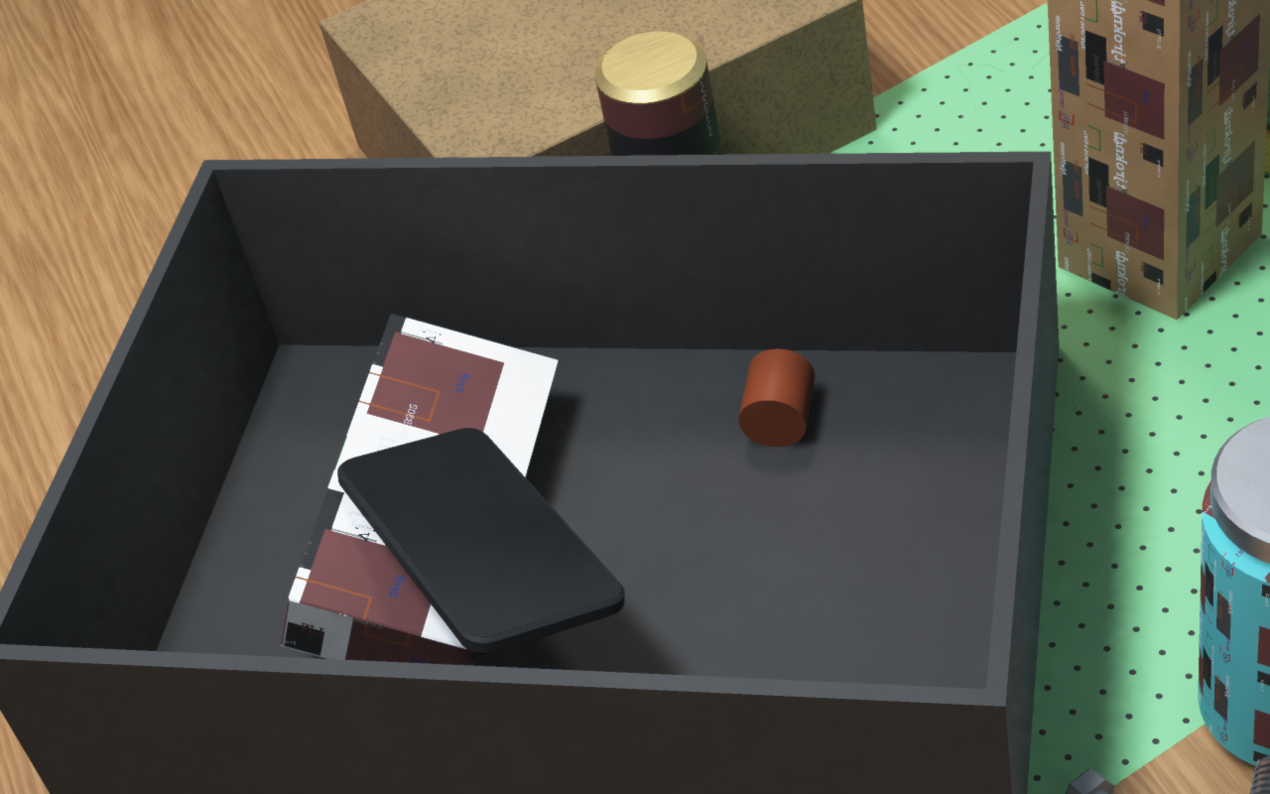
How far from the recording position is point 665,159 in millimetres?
1030

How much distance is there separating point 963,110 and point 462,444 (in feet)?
1.202

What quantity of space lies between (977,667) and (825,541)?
0.098 meters

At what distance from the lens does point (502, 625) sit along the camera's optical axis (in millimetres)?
894

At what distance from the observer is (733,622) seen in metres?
0.985

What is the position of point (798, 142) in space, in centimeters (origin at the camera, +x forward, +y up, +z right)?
(118.5, 13.3, 8.5)

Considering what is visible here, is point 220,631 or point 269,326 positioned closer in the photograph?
point 220,631

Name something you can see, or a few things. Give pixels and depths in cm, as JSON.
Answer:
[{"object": "cylinder", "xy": [777, 398], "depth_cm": 103.3}]

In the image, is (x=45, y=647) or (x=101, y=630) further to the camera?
(x=101, y=630)

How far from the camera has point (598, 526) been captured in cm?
103.7

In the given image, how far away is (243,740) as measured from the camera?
0.892 metres

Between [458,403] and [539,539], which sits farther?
[458,403]

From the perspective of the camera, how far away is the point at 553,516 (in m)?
0.960

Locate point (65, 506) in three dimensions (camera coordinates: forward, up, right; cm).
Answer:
(94.3, -4.6, -23.7)

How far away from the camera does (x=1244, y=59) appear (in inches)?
39.83

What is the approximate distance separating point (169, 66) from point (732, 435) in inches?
19.28

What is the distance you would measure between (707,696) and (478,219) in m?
0.336

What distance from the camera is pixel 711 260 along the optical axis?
1.064 meters
